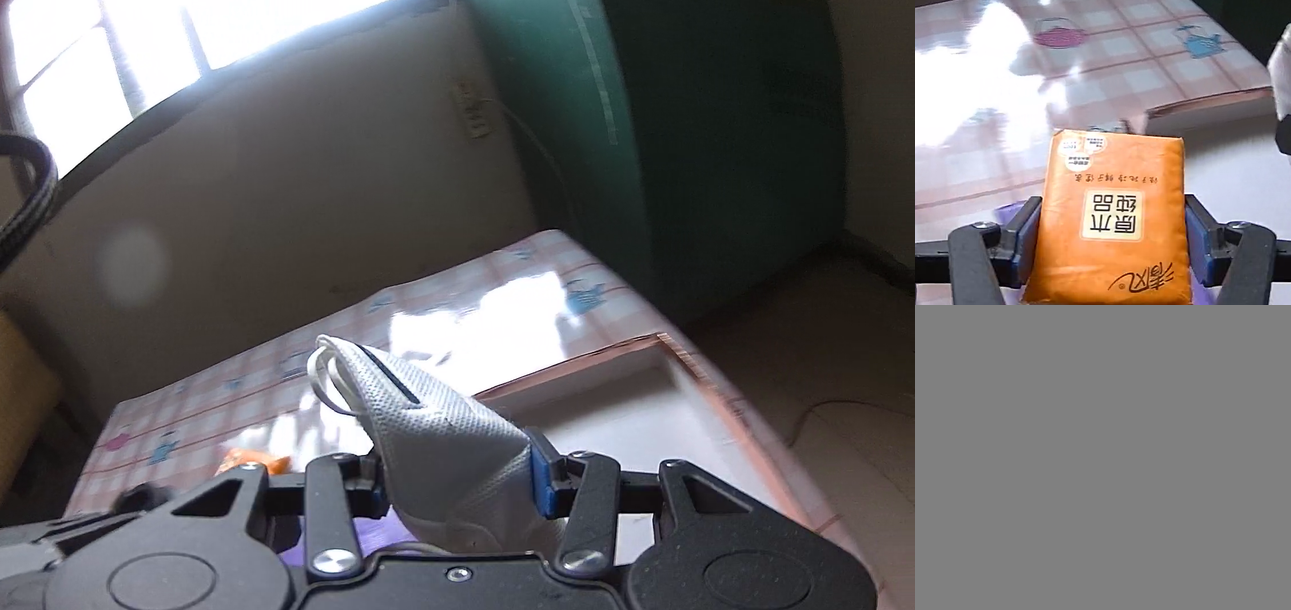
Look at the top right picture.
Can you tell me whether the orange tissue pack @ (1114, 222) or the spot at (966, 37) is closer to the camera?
The orange tissue pack @ (1114, 222).
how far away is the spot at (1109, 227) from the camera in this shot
Approx. 0.125 m.
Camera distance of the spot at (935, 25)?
Approx. 0.460 m.
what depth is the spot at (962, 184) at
Approx. 0.318 m.
